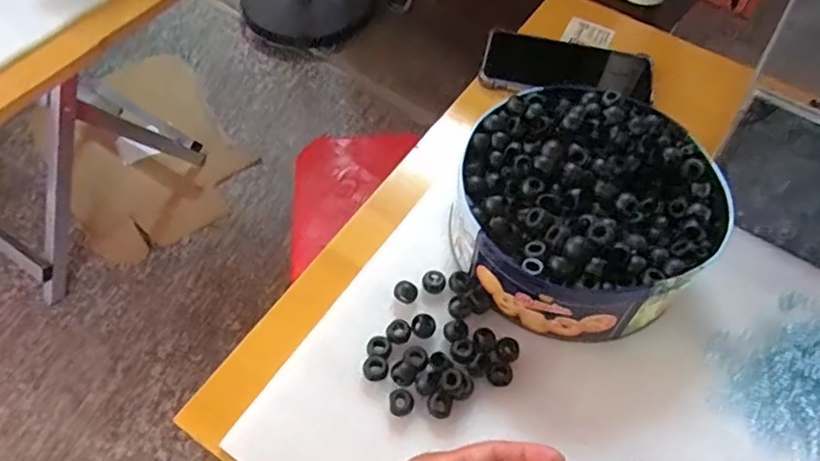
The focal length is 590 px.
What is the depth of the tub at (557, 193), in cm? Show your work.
Opposite edges: (448, 216), (734, 216)
Real span ≈ 21.4 cm
Span in the image = 734 - 448 = 286 px
Depth = focal length × real span / span in the image = 590 × 21.4 / 286 = 44.1 cm
